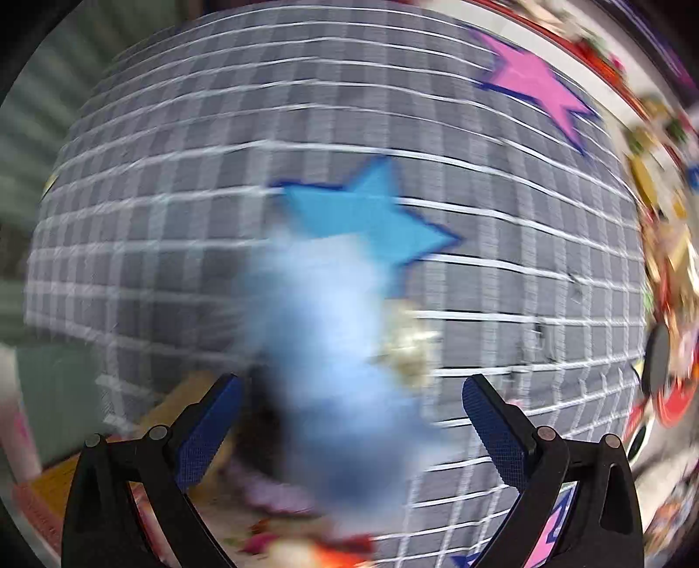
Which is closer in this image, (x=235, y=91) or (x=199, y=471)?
(x=199, y=471)

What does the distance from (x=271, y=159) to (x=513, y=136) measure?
0.754 feet

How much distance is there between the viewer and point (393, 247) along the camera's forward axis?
18.7 centimetres

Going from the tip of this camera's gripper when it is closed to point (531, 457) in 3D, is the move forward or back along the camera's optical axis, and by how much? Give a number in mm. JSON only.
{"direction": "back", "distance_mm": 74}

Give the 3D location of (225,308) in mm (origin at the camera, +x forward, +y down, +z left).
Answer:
(178, 8, 91)

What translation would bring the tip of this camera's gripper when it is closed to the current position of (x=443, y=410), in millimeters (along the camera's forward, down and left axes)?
(53, 48, -67)

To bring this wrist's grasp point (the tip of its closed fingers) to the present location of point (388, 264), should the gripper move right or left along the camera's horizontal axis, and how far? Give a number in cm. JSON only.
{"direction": "right", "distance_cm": 2.4}

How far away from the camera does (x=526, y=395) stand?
18.6 cm

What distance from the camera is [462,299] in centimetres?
18.8

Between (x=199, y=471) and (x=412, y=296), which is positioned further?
(x=412, y=296)

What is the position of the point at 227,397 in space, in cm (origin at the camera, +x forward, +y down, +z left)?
(9.3, 3.9, 4.9)

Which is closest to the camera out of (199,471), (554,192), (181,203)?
(199,471)

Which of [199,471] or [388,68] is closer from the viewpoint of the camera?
[199,471]

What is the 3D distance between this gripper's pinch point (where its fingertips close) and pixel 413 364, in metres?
0.069

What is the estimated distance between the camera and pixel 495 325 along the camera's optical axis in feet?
0.617

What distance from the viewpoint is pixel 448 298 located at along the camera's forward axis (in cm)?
18.7

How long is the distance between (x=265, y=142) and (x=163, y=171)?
0.099 m

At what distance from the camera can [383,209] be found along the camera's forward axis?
7.40 inches

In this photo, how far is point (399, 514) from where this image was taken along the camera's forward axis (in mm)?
176

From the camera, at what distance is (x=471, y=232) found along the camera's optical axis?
19.1cm

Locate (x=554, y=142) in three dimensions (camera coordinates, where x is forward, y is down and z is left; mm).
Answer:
(202, -176, -228)

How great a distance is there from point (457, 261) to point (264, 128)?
0.621ft

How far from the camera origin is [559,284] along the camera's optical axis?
19.4 cm

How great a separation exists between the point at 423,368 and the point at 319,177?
6.27 inches

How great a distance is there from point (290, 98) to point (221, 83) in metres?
0.088

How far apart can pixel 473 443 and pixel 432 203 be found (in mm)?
195

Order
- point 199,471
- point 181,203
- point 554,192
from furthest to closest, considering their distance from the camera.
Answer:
point 554,192, point 181,203, point 199,471
